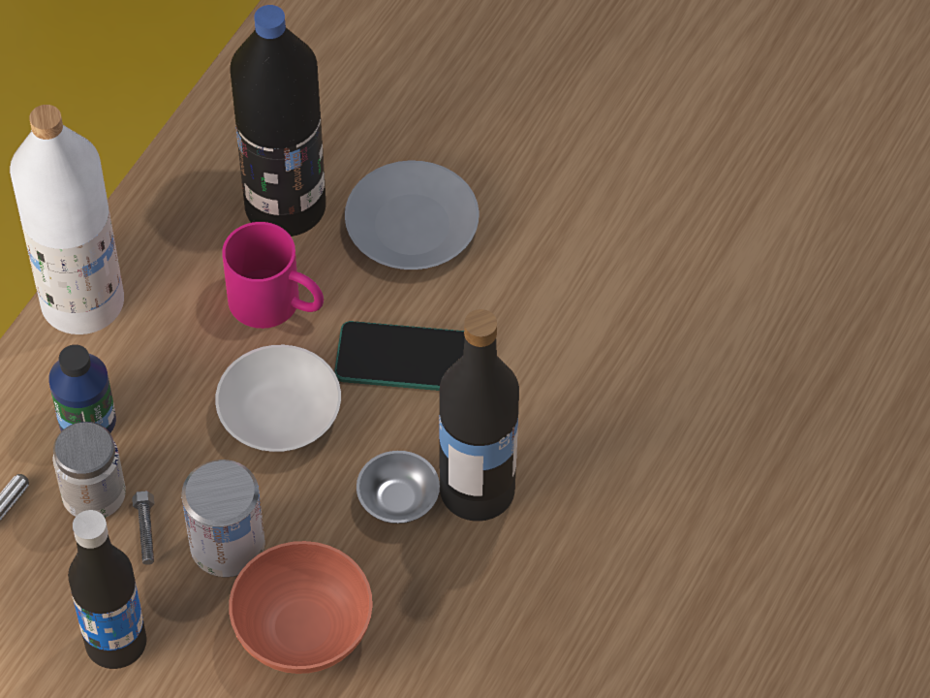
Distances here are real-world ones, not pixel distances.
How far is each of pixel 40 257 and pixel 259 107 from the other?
267 millimetres

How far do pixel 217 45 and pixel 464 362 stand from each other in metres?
1.718

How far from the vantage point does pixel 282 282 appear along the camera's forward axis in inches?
108.12

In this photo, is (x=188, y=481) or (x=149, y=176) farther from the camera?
(x=149, y=176)

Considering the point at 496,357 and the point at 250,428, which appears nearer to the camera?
the point at 496,357

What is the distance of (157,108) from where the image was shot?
4030mm

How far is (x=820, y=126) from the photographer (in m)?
2.950

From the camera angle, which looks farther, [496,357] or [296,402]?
[296,402]

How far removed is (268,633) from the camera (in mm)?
2603

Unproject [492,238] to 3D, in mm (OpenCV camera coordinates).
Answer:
(29, -117, 2865)

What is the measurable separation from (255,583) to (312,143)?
46.5cm

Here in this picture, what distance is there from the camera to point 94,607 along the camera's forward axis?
2.479 metres

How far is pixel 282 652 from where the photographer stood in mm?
2591

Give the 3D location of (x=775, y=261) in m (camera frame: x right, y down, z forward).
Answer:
(0.330, -0.093, 2.852)

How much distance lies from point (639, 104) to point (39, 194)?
719 millimetres

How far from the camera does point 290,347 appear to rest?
2.753 meters

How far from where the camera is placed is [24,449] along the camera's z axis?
2.720 m
